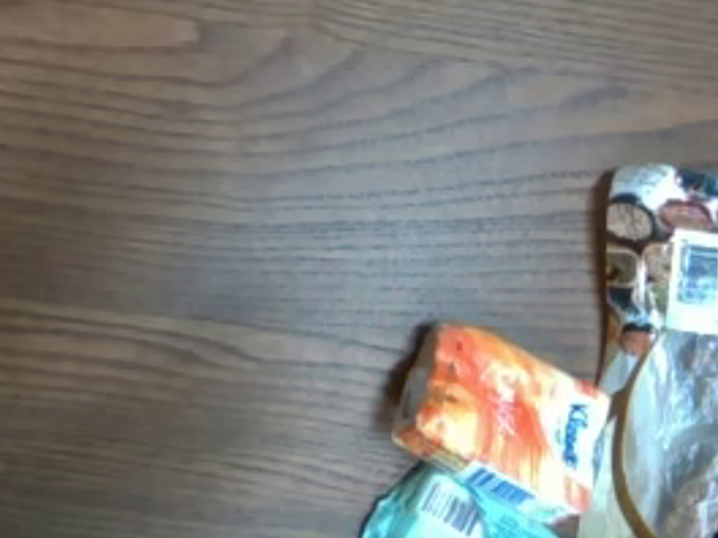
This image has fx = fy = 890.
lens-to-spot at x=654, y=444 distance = 0.37 m
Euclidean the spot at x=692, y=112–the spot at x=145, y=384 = 0.26 m
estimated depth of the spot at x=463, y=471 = 0.34 m
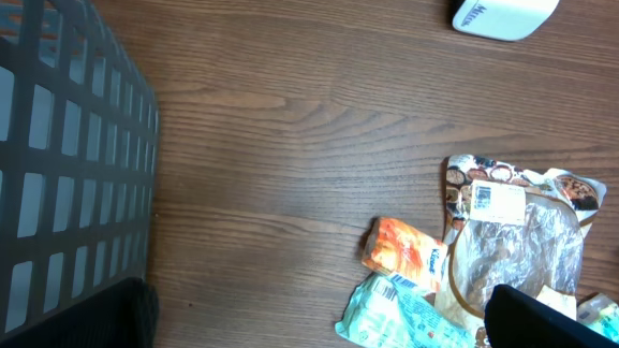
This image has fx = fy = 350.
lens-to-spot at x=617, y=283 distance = 0.37 m
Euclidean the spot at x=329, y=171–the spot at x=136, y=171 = 0.18 m
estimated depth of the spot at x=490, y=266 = 0.34 m
